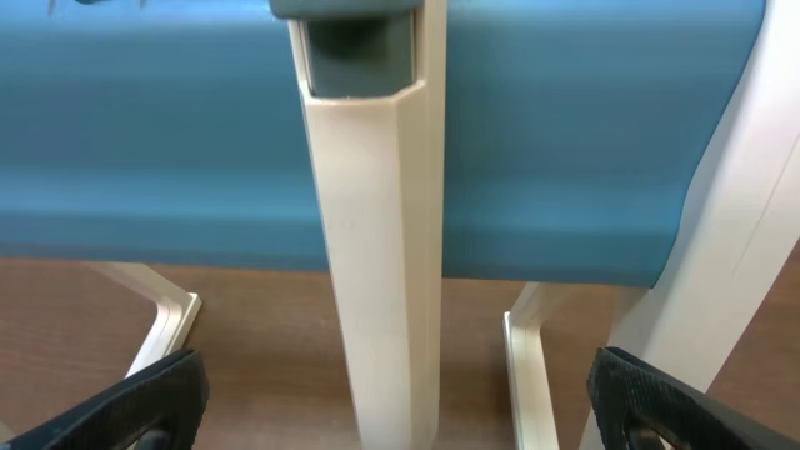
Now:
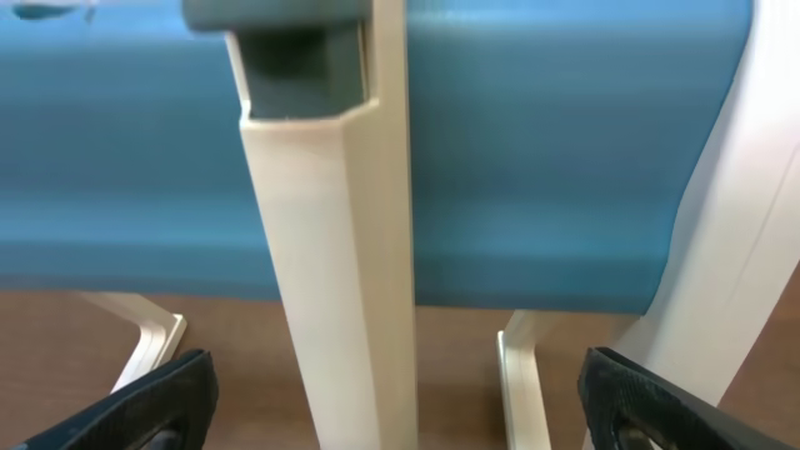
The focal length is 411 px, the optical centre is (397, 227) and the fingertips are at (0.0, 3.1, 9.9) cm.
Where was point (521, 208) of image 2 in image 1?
[541, 184]
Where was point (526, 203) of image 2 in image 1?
[546, 179]
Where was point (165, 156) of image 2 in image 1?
[213, 134]
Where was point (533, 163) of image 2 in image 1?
[553, 142]
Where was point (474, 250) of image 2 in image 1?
[496, 223]
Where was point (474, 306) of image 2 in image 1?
[493, 278]
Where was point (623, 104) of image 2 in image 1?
[639, 90]
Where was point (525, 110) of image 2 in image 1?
[549, 93]
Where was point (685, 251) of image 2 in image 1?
[693, 230]
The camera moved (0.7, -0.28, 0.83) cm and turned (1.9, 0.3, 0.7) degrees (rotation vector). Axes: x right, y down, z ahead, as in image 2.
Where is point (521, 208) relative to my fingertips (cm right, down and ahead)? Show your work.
In image 1: (541, 184)
Lens distortion: small
Without the rotation = (541, 184) rotated by (-1.9, -0.3, -0.7) degrees = (538, 196)
Parallax in x = 538 - 521 = 17 px
Pixels from centre = 538 - 397 = 141 px
Depth = (focal length * move right - pixels from centre * move ahead) / parallax = (411 * 0.7 - 141 * 0.83) / 17 = (287.7 - 117.03) / 17 = 170.67 / 17 = 10.0 cm
Right of the camera = (x - centre x) * depth / focal length = (521 - 397) * 10.0 / 411 = 3.0 cm
Down from the camera = (y - centre y) * depth / focal length = (208 - 227) * 10.0 / 411 = -0.5 cm
From the fingertips = (right, down, depth) - fingertips = (3.0, -0.5, 10.0) - (0.0, 3.1, 9.9) = (3.0, -3.6, 0.1) cm
Would the fingertips close on that exact spot? no
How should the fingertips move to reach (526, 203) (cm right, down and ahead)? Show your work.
In image 1: (546, 179)
Lens distortion: small
Without the rotation = (546, 179) rotated by (-1.9, -0.3, -0.7) degrees = (543, 191)
Parallax in x = 543 - 526 = 17 px
Pixels from centre = 543 - 397 = 146 px
Depth = (focal length * move right - pixels from centre * move ahead) / parallax = (411 * 0.7 - 146 * 0.83) / 17 = (287.7 - 121.18) / 17 = 166.52 / 17 = 9.8 cm
Right of the camera = (x - centre x) * depth / focal length = (526 - 397) * 9.8 / 411 = 3.1 cm
Down from the camera = (y - centre y) * depth / focal length = (203 - 227) * 9.8 / 411 = -0.6 cm
From the fingertips = (right, down, depth) - fingertips = (3.1, -0.6, 9.8) - (0.0, 3.1, 9.9) = (3.1, -3.7, -0.1) cm
Would the fingertips close on that exact spot? no
